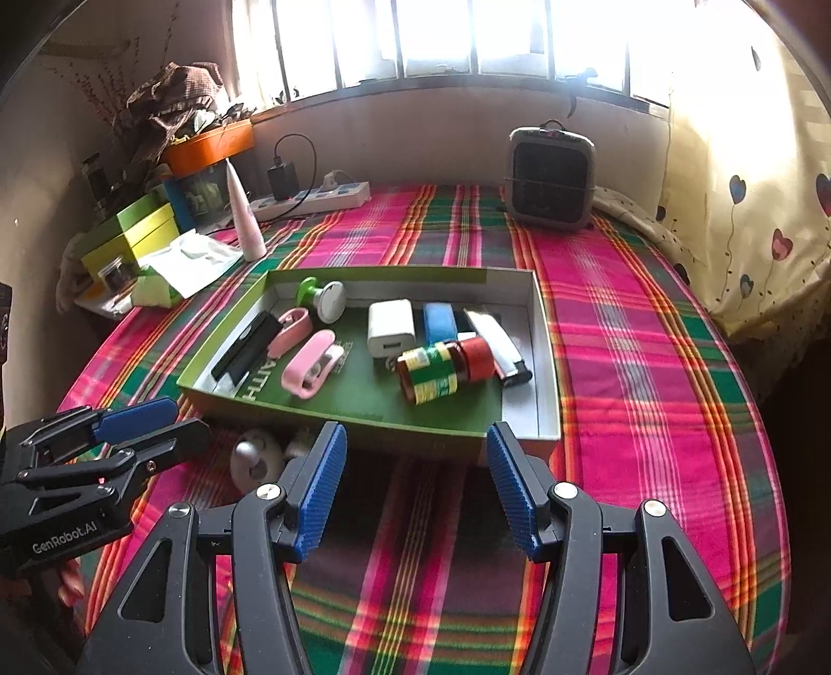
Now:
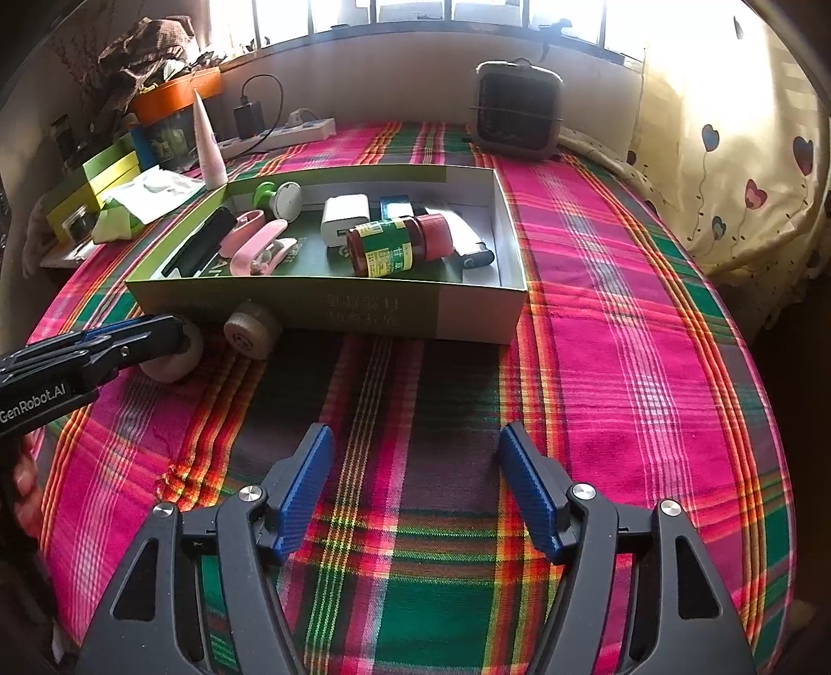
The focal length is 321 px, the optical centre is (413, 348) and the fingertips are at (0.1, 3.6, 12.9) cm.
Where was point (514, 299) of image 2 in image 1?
[550, 443]
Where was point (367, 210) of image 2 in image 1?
[411, 319]
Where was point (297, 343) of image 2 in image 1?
[352, 465]
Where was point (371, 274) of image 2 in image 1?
[419, 401]
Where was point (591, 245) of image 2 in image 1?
[623, 342]
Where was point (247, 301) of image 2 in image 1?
[304, 431]
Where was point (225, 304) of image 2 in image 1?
[280, 422]
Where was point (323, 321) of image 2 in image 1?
[375, 447]
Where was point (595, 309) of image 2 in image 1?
[622, 422]
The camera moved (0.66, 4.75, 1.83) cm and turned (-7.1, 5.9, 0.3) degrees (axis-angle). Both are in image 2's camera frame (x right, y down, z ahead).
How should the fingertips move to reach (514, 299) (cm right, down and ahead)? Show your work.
Same point in image 1: (550, 443)
Lens distortion: too large to triangulate
Depth ~ 12.9 cm
Right of the camera ~ 4.3 cm
Down from the camera ~ -2.1 cm
Offset = (right, down, depth) - fingertips = (4.3, -2.1, 12.9) - (0.1, 3.6, 12.9) = (4.2, -5.7, 0.0) cm
Would closing now pinch that exact spot? no
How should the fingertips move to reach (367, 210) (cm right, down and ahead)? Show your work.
Same point in image 1: (411, 319)
Lens distortion: too large to triangulate
Depth ~ 20.1 cm
Right of the camera ~ -3.1 cm
Down from the camera ~ -9.4 cm
Offset = (right, down, depth) - fingertips = (-3.1, -9.4, 20.1) - (0.1, 3.6, 12.9) = (-3.2, -13.0, 7.2) cm
Would closing now pinch that exact spot? no
